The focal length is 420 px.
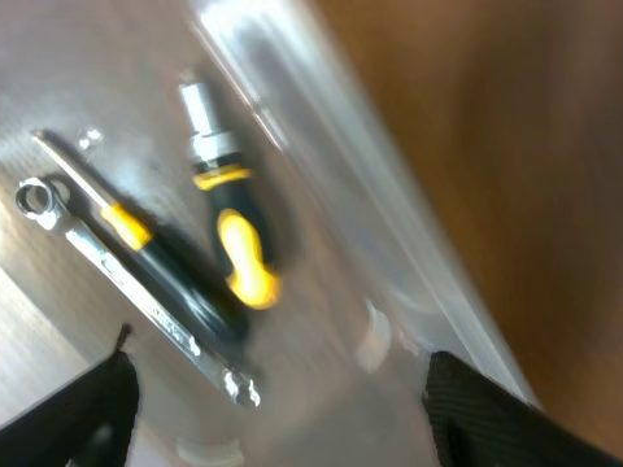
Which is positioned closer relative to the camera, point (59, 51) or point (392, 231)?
point (59, 51)

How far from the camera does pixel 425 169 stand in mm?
251

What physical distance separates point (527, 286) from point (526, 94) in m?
0.121

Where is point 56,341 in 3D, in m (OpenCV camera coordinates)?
(-0.140, 0.060, 0.220)

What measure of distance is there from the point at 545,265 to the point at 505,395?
0.242 meters

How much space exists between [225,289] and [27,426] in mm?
176

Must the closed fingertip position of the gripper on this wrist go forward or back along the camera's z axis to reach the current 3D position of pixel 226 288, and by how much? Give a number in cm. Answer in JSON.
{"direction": "forward", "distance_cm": 14.0}

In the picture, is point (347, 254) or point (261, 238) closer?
point (261, 238)

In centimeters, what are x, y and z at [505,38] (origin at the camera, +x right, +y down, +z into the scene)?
(11.0, -11.1, 24.7)

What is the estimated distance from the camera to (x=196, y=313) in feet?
0.765

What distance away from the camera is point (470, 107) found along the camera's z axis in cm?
25.0

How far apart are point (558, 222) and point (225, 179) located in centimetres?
21.4

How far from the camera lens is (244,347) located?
24.6cm

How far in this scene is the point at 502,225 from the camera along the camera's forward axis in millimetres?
271

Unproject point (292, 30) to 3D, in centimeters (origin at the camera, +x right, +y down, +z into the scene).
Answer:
(-1.0, -10.6, 21.9)

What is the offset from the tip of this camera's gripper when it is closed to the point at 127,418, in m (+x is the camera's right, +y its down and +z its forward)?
(-0.031, 0.005, -0.008)

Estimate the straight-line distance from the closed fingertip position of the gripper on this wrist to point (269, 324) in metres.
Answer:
0.155

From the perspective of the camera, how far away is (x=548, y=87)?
259 millimetres

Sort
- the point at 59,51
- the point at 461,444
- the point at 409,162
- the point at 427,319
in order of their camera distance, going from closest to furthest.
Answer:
the point at 461,444
the point at 59,51
the point at 409,162
the point at 427,319

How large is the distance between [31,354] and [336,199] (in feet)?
0.623

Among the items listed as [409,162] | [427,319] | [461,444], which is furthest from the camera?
[427,319]

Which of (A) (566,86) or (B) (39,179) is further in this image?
(A) (566,86)

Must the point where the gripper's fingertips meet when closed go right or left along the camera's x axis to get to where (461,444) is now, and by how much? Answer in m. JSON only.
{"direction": "right", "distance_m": 0.037}

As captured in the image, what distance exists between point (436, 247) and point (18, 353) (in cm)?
24.7

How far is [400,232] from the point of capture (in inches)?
10.07

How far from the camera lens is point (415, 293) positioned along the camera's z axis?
266mm

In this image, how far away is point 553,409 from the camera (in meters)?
0.311
